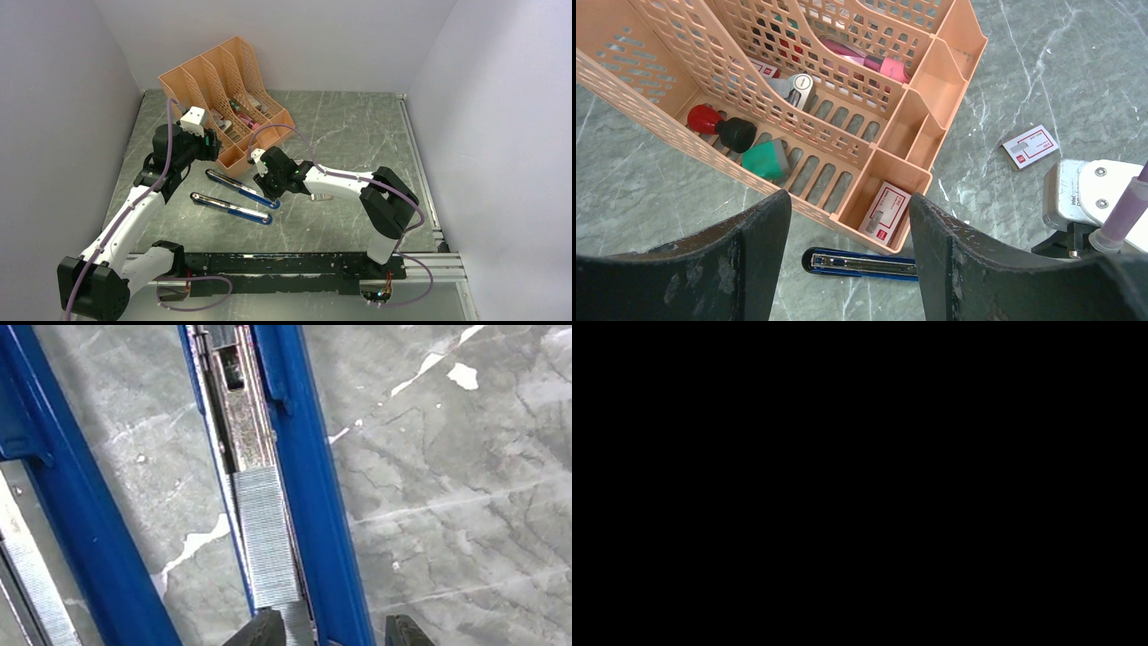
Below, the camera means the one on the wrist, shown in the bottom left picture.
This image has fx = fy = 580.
Sighting down the gripper, is the staples at (266, 536) within 0.039m of that line? (Y/N)

Y.

What's the depth of the staples at (266, 536) in this frame? Use meters. Tell me briefly.

Its depth is about 0.155m.

